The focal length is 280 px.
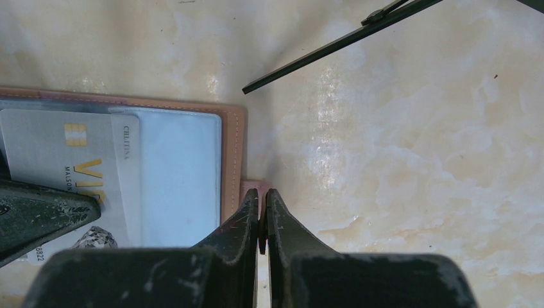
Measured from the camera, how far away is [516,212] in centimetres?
17.3

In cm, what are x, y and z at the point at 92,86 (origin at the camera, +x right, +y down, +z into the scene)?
(-9.0, -3.4, 13.7)

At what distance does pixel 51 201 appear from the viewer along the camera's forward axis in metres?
0.13

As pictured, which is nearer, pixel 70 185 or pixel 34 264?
pixel 70 185

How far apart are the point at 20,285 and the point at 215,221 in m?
0.14

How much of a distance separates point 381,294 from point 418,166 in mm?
147

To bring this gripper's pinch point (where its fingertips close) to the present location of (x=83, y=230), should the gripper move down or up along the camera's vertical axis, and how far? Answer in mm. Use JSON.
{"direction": "down", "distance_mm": 21}

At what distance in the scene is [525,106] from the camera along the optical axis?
147 millimetres

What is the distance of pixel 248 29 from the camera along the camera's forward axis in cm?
13.0

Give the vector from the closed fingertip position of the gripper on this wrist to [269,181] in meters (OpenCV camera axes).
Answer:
(0.003, -0.006, 0.010)

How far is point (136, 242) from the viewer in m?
0.17

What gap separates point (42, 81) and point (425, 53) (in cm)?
19.0

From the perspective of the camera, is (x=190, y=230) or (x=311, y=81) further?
(x=190, y=230)

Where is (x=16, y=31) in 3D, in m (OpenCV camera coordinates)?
(-0.118, -0.057, 0.126)

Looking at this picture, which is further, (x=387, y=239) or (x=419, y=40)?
(x=387, y=239)

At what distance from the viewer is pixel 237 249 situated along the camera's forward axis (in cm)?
7.2

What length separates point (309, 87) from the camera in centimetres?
14.0

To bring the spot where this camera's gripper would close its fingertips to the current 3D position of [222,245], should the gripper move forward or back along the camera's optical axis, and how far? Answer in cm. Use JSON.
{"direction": "back", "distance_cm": 7.3}

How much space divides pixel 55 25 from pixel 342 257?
16.0 cm

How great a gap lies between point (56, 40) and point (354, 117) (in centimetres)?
15.0

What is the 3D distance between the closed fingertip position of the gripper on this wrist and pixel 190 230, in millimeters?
54

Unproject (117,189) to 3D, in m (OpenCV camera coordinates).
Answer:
(-0.085, 0.019, 0.151)

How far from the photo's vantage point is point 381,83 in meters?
0.14

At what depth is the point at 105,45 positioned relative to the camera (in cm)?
13.0

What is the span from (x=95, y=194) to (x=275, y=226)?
0.364 feet
